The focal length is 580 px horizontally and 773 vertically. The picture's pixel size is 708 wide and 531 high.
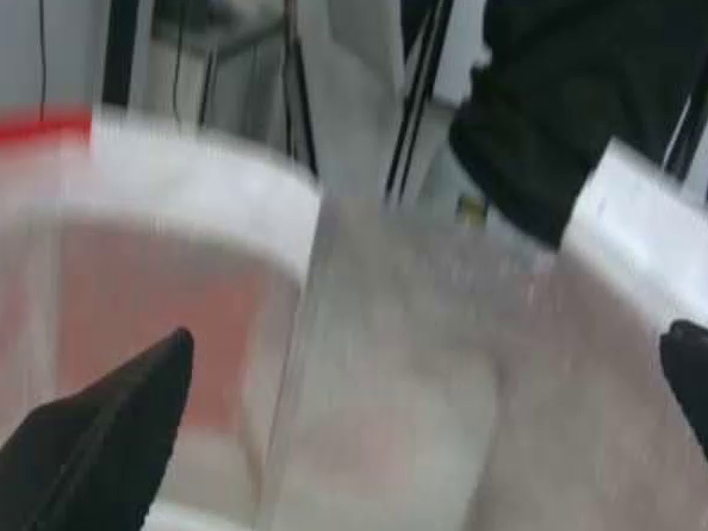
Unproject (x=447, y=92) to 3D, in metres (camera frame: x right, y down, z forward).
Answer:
(0.406, -0.557, 2.476)

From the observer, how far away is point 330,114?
2.773 metres

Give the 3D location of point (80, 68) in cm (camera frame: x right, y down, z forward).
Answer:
(-51.2, -27.8, 110.8)

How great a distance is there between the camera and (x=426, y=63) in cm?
207.5

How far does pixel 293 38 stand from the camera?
253.4 cm

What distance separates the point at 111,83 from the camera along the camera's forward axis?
116.8 centimetres

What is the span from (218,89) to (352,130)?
98.7 cm

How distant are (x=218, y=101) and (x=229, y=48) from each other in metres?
0.135

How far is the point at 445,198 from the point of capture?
0.935 meters

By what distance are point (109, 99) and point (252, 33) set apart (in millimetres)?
1014

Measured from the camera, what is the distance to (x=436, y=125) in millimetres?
2551

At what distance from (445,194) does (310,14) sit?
6.223ft

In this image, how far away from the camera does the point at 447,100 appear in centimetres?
249.0

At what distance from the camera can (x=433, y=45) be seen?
2037 mm

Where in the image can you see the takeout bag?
(402,355)
